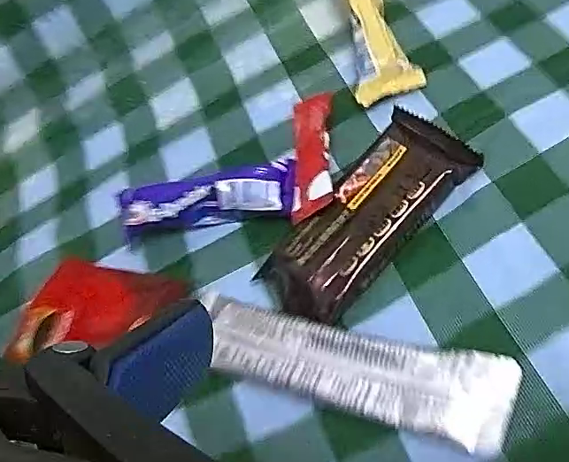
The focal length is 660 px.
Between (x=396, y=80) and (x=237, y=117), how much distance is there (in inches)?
4.22

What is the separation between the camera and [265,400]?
0.293 meters

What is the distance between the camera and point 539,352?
247 mm

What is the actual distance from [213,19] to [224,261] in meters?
0.210

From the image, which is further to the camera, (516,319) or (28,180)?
(28,180)

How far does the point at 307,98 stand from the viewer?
0.398m

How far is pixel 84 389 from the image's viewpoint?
0.087 m

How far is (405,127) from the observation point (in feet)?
1.080

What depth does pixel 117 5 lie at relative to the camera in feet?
1.566

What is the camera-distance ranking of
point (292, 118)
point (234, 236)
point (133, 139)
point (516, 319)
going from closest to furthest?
point (516, 319), point (234, 236), point (292, 118), point (133, 139)

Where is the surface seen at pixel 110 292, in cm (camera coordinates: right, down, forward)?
(-9.8, 3.5, 36.2)

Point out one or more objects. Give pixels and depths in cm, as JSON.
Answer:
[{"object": "silver packet", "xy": [364, 371], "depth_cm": 27.7}, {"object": "dark brown bar", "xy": [377, 216], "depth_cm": 31.0}]

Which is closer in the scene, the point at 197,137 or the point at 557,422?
the point at 557,422

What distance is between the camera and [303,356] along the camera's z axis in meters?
0.293

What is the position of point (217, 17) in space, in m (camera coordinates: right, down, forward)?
(-0.053, -0.155, 0.471)

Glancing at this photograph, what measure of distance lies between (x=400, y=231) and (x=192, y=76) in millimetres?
222

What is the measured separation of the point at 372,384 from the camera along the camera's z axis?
0.887 feet

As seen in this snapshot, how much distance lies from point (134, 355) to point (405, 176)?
22.6 centimetres
